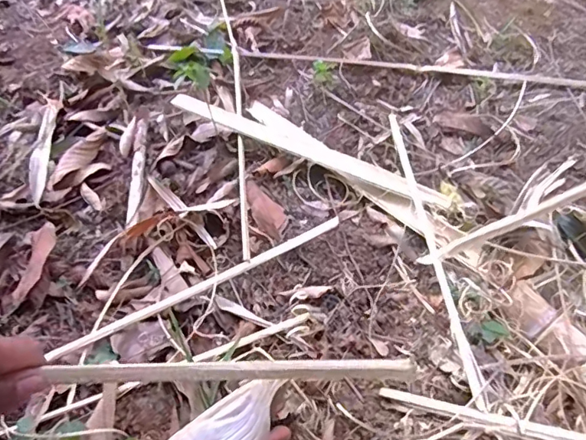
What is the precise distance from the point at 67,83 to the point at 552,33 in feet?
2.95

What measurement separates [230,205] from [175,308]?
170 mm

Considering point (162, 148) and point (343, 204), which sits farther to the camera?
point (162, 148)

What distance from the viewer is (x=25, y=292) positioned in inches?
25.02

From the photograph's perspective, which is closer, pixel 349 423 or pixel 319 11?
pixel 349 423

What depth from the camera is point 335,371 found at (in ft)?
1.08

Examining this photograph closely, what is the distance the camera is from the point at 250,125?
30.18 inches

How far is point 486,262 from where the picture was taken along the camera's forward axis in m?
0.63

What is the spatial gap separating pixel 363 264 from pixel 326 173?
0.527 feet

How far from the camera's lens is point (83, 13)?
110.1cm

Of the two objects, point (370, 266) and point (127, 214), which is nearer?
point (370, 266)

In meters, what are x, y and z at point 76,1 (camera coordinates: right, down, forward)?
(-0.497, -0.501, 1.147)

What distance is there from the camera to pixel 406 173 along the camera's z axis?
2.352ft

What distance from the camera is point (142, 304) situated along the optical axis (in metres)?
0.63

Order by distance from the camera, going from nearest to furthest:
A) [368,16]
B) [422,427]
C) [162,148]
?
[422,427] → [162,148] → [368,16]

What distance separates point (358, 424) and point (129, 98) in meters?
0.66

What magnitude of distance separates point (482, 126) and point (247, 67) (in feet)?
1.36

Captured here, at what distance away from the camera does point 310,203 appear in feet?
2.34

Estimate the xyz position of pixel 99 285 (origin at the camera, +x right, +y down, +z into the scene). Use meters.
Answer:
(-0.256, 0.086, 0.659)

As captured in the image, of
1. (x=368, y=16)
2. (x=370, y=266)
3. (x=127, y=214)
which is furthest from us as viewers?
(x=368, y=16)

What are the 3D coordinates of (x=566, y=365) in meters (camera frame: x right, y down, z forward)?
(0.285, 0.151, 0.520)

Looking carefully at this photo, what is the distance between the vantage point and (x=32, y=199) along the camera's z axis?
75.1 centimetres

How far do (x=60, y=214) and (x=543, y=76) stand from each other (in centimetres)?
80.2
